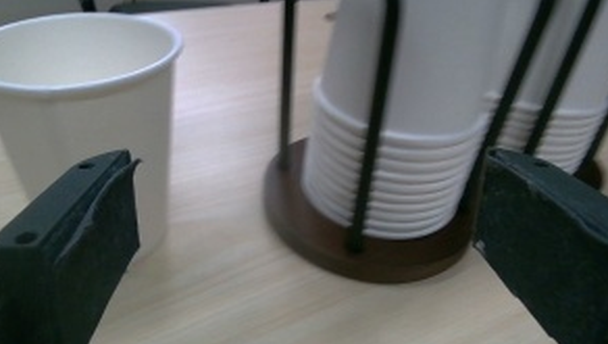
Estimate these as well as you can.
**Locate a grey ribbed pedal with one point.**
Can't see any grey ribbed pedal.

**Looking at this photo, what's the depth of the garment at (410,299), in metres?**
Garment not found.

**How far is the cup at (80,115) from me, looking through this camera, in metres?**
0.139m.

